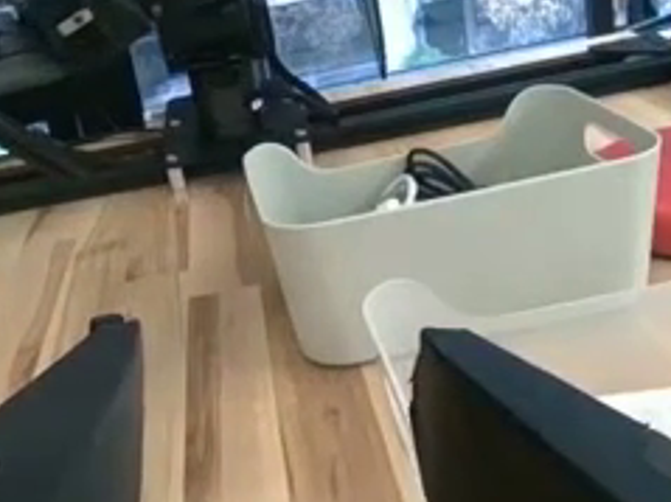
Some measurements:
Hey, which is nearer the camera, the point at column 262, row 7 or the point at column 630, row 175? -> It looks like the point at column 630, row 175 is nearer.
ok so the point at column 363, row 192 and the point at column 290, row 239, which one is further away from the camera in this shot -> I think the point at column 363, row 192.
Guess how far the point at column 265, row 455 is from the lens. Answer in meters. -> Its depth is about 0.404m.
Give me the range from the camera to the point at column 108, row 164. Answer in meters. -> Looks like 0.769m.
